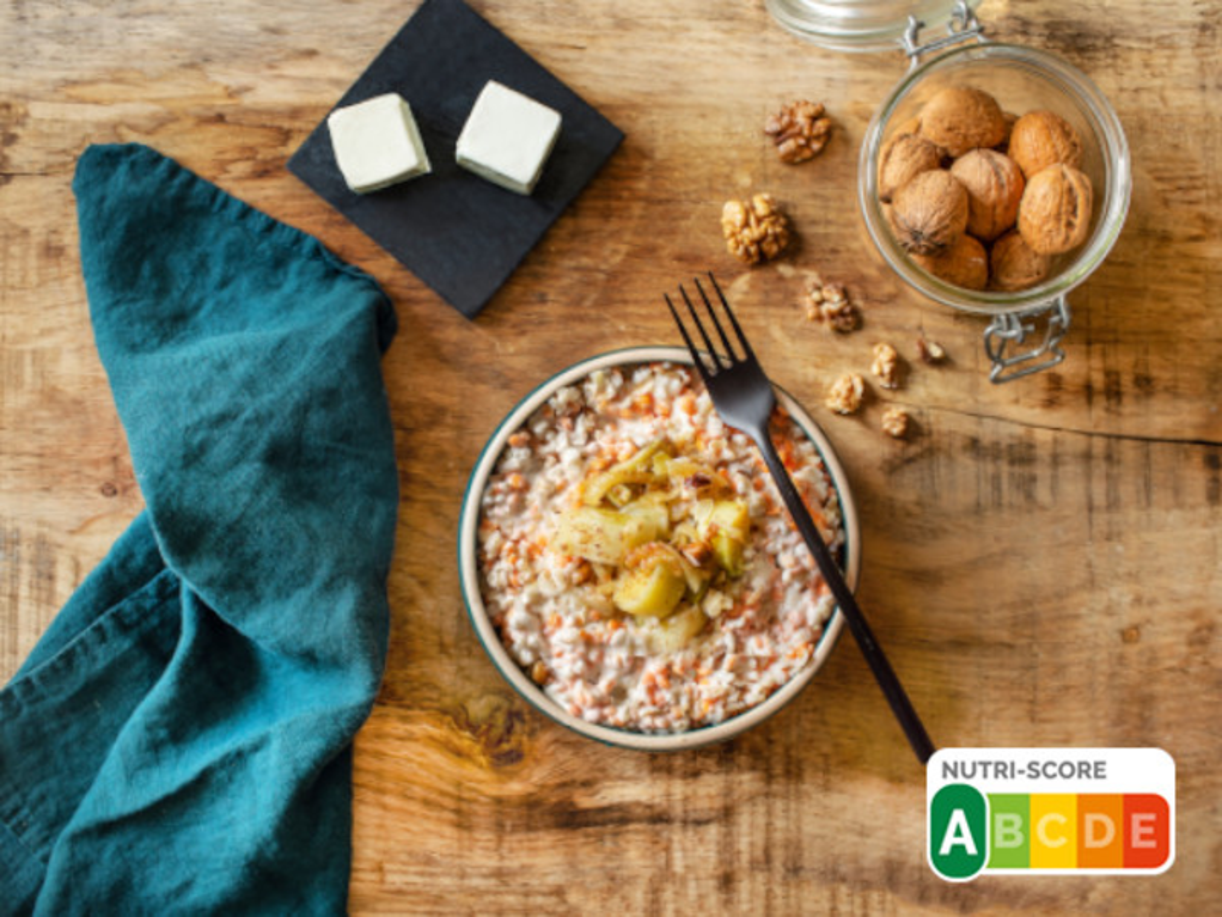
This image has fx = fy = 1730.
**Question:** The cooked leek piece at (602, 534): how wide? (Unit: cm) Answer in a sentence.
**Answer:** The physical width of the cooked leek piece at (602, 534) comes out to 1.9 centimetres.

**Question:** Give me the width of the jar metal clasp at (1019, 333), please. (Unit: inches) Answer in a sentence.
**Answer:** The jar metal clasp at (1019, 333) is approximately 1.0 inches in width.

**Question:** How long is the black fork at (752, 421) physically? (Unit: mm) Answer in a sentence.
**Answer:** Taking its longest dimension, the black fork at (752, 421) measures about 192 millimetres.

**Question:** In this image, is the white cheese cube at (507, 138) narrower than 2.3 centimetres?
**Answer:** No.

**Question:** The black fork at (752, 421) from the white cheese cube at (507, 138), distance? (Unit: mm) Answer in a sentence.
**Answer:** The segment joining the black fork at (752, 421) and the white cheese cube at (507, 138) has a length of 143 millimetres.

